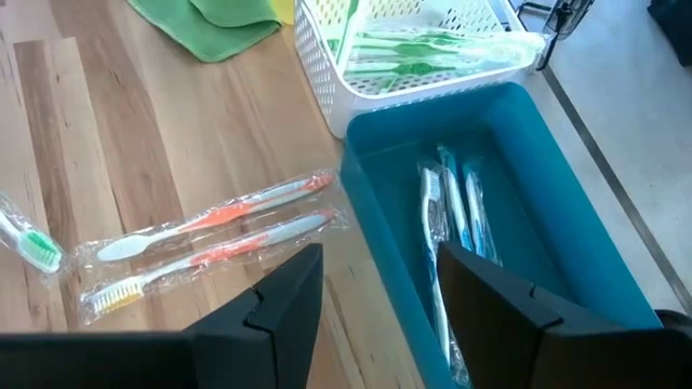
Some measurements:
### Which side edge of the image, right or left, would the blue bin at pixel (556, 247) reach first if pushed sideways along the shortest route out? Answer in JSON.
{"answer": "right"}

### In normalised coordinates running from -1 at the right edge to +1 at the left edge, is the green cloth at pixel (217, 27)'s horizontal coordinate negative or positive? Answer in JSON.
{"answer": "positive"}

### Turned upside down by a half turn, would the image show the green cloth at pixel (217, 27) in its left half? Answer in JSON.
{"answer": "no"}

